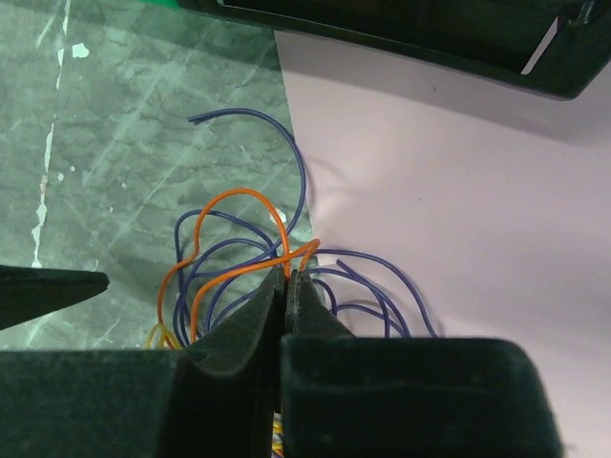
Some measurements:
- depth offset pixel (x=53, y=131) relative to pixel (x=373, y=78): 0.044 m
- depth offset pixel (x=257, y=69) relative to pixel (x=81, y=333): -0.068 m
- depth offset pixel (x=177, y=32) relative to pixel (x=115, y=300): -0.050 m
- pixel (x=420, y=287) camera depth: 0.168 m
